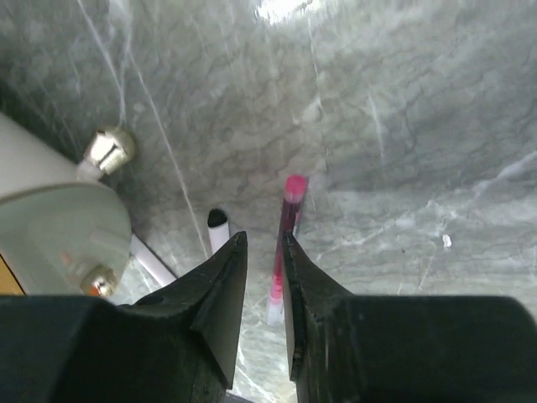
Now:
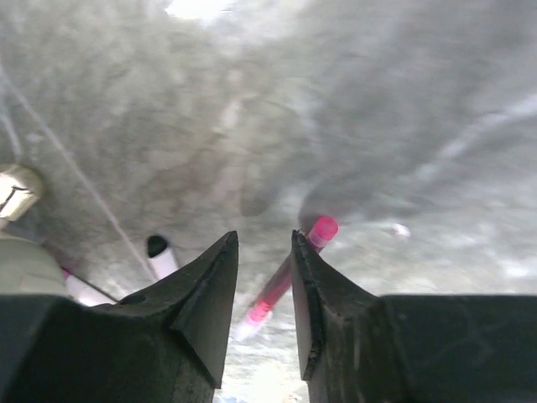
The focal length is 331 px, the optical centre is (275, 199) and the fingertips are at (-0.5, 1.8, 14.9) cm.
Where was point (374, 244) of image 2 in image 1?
[418, 251]
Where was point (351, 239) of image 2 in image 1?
[398, 243]
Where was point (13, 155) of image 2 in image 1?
[118, 120]
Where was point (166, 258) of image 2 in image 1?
[223, 231]
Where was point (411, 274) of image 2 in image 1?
[448, 288]
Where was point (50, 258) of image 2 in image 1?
[127, 213]
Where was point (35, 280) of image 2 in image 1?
[103, 234]
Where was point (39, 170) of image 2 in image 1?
[135, 135]
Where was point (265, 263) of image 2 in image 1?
[311, 252]
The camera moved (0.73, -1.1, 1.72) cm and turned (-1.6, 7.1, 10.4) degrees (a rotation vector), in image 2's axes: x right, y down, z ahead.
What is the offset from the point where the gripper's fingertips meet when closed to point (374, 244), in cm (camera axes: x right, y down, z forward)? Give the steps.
Same point in image 1: (418, 251)
Lens distortion: small
Without the rotation = (418, 251) rotated by (1.6, -7.1, -10.4) degrees = (377, 218)
Disparity in y = 218 - 244 = -26 px
Pixels from centre = 218 - 199 = 19 px
Depth = (focal length · move down - pixels from centre · move ahead) / disparity = (331 · (-1.1) - 19 · 1.72) / (-26) = (-364.1 - 32.68) / (-26) = -396.78 / (-26) = 15.3 cm
Right of the camera = (x - centre x) · depth / focal length = (374 - 275) · 15.3 / 331 = 4.6 cm
Down from the camera = (y - centre y) · depth / focal length = (244 - 199) · 15.3 / 331 = 2.1 cm
From the fingertips = (right, down, depth) - fingertips = (4.6, 2.1, 15.3) - (-0.5, 1.8, 14.9) = (5.1, 0.3, 0.4) cm
Between the fingers? no
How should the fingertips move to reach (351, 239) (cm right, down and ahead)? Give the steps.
Same point in image 1: (398, 243)
Lens distortion: small
Without the rotation = (398, 243) rotated by (1.6, -7.1, -10.4) degrees = (358, 214)
Disparity in y = 214 - 239 = -25 px
Pixels from centre = 214 - 199 = 15 px
Depth = (focal length · move down - pixels from centre · move ahead) / disparity = (331 · (-1.1) - 15 · 1.72) / (-25) = (-364.1 - 25.8) / (-25) = -389.9 / (-25) = 15.6 cm
Right of the camera = (x - centre x) · depth / focal length = (351 - 275) · 15.6 / 331 = 3.6 cm
Down from the camera = (y - centre y) · depth / focal length = (239 - 199) · 15.6 / 331 = 1.9 cm
From the fingertips = (right, down, depth) - fingertips = (3.6, 1.9, 15.6) - (-0.5, 1.8, 14.9) = (4.1, 0.1, 0.7) cm
Between the fingers? maybe
